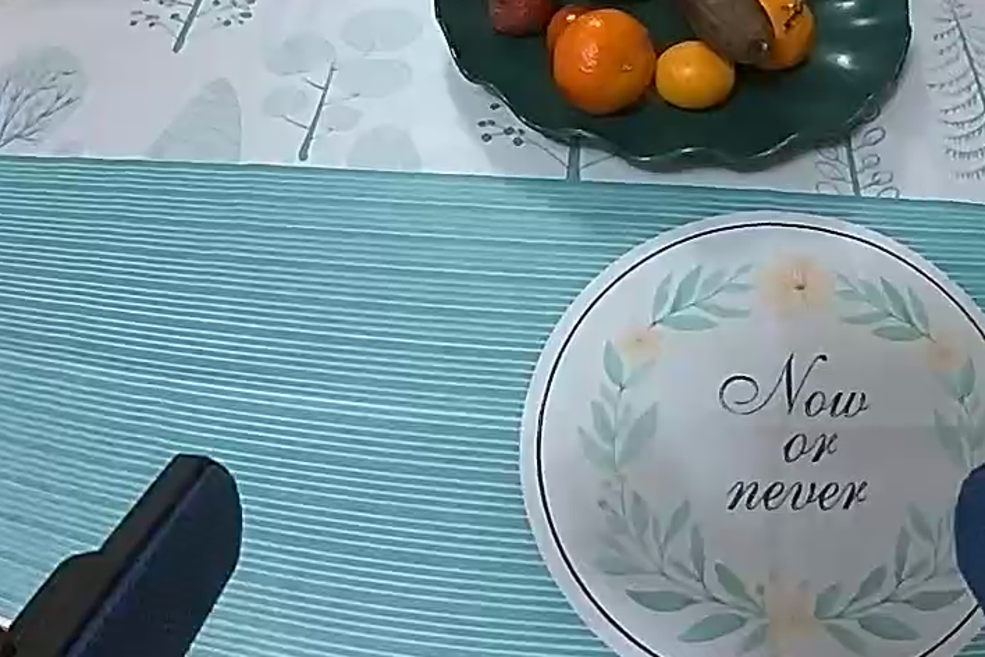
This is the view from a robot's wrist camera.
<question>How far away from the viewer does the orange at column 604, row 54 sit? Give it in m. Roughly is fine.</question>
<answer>I'd estimate 0.36 m.</answer>
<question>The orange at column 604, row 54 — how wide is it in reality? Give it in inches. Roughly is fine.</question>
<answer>About 2 in, judging by the image.</answer>
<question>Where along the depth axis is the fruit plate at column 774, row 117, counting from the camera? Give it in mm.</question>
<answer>386 mm or so.</answer>
